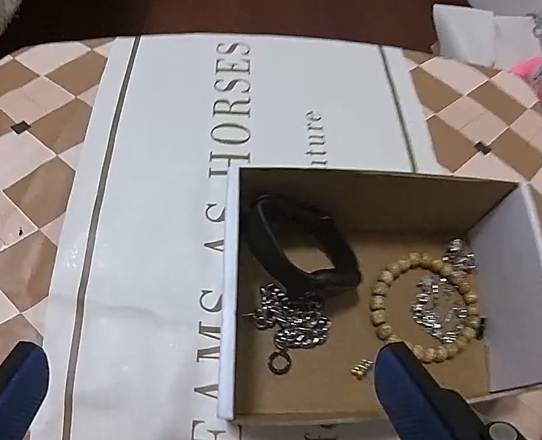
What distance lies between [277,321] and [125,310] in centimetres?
9.0

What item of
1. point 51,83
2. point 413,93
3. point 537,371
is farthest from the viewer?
point 413,93

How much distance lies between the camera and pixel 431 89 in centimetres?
34.7

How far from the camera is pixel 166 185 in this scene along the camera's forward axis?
0.275m

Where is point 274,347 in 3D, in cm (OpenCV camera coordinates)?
(0.3, 7.3, 23.4)

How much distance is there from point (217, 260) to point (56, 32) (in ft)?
3.472

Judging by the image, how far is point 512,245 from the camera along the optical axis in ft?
0.747

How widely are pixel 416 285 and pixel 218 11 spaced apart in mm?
1031

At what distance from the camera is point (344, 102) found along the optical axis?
327mm

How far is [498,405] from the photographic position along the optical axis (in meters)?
0.230

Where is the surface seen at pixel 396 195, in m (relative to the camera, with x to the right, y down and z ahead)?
(0.073, -0.014, 0.232)

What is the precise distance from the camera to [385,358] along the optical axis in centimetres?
11.1

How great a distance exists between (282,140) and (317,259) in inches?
3.71

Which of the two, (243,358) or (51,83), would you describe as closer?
(243,358)

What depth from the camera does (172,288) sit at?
0.802 ft

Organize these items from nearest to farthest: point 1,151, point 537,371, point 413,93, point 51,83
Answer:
point 537,371, point 1,151, point 51,83, point 413,93

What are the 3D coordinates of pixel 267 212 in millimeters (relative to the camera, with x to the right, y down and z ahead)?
(-2, -4, 225)

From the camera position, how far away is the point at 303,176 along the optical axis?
21.4 centimetres

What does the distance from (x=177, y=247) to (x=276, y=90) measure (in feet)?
0.502

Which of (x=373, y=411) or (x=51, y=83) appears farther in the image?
(x=51, y=83)

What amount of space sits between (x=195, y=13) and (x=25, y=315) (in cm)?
103.2

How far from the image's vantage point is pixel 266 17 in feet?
3.456
